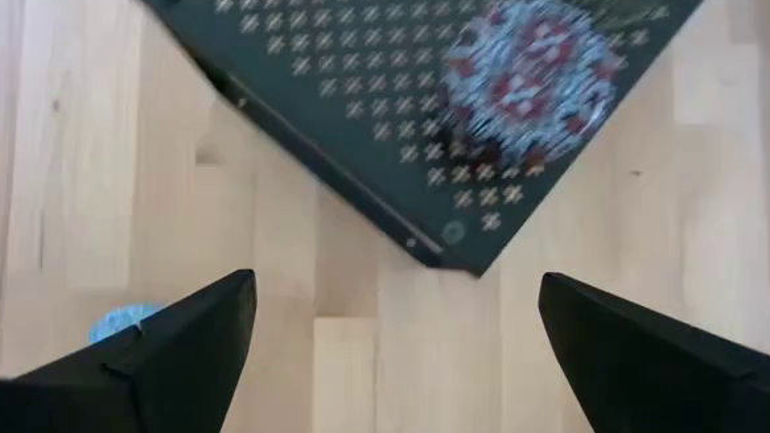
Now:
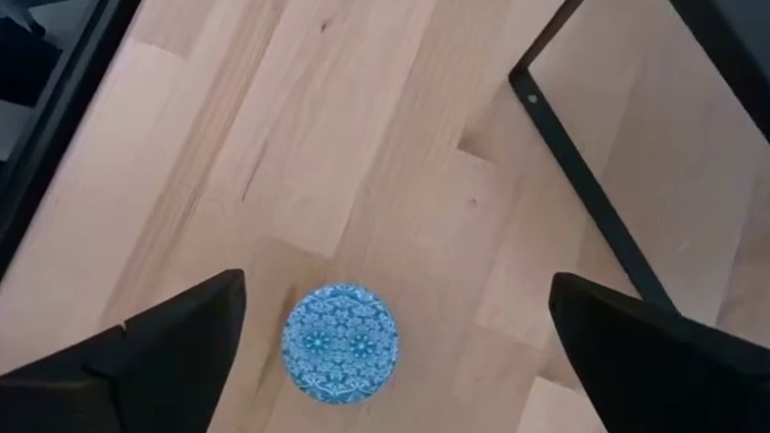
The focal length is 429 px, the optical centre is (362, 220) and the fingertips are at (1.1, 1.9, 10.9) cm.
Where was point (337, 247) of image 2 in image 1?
[129, 278]
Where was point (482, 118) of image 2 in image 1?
[207, 134]
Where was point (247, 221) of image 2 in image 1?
[50, 284]
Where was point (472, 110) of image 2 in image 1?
[197, 130]
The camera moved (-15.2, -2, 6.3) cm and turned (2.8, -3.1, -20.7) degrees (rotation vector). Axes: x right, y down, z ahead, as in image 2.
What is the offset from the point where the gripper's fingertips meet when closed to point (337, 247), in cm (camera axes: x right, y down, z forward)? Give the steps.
Match in image 1: (129, 278)
Lens distortion: small
With the camera's turn undone = (129, 278) rotated by (-2.8, 3.1, 20.7) degrees = (148, 217)
Parallax in x = 148 - 337 = -189 px
Pixels from centre = 148 - 362 = -214 px
Depth = (focal length * move right - pixels from centre * move ahead) / parallax = (429 * (-15.2) - (-214) * 6.3) / (-189) = (-6520.8 - (-1348.2)) / (-189) = -5172.6 / (-189) = 27.4 cm
Right of the camera = (x - centre x) * depth / focal length = (337 - 362) * 27.4 / 429 = -1.6 cm
Down from the camera = (y - centre y) * depth / focal length = (247 - 220) * 27.4 / 429 = 1.7 cm
From the fingertips = (right, down, depth) - fingertips = (-1.6, 1.7, 27.4) - (1.1, 1.9, 10.9) = (-2.7, -0.2, 16.5) cm
Between the fingers? no
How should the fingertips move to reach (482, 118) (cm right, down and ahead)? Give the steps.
Match in image 1: (207, 134)
Lens distortion: small
With the camera's turn undone = (207, 134) rotated by (-2.8, 3.1, 20.7) degrees = (269, 113)
Parallax in x = 269 - 482 = -213 px
Pixels from centre = 269 - 362 = -93 px
Depth = (focal length * move right - pixels from centre * move ahead) / parallax = (429 * (-15.2) - (-93) * 6.3) / (-213) = (-6520.8 - (-585.9)) / (-213) = -5934.9 / (-213) = 27.9 cm
Right of the camera = (x - centre x) * depth / focal length = (482 - 362) * 27.9 / 429 = 7.8 cm
Down from the camera = (y - centre y) * depth / focal length = (118 - 220) * 27.9 / 429 = -6.6 cm
From the fingertips = (right, down, depth) - fingertips = (7.8, -6.6, 27.9) - (1.1, 1.9, 10.9) = (6.7, -8.5, 17.0) cm
Between the fingers? no
